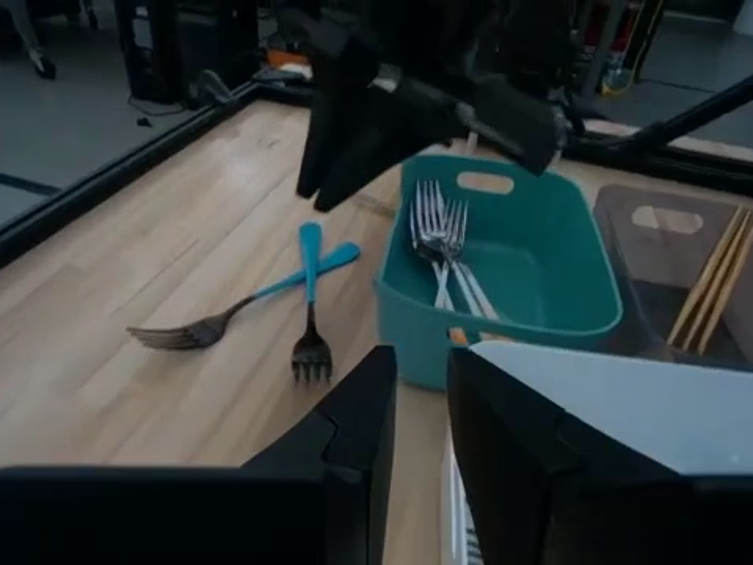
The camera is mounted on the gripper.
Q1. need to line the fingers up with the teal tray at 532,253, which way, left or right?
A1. right

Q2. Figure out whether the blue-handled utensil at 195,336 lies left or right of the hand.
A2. left

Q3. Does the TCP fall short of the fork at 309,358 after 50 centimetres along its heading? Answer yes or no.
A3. no

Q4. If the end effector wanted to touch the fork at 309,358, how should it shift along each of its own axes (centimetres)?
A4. 5.9 centimetres to the left, 10.6 centimetres down, 20.8 centimetres forward

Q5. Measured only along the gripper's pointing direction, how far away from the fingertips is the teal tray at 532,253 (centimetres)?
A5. 34.3 centimetres

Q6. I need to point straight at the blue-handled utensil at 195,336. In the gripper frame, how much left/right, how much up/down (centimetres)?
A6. 13.8 centimetres to the left, 9.4 centimetres down

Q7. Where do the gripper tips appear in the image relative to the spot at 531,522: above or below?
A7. above

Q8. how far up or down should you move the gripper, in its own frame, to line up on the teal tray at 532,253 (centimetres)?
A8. 7.2 centimetres down

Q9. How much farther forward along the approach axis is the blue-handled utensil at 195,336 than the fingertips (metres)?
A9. 0.217 metres

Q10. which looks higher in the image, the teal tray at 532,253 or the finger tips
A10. the teal tray at 532,253

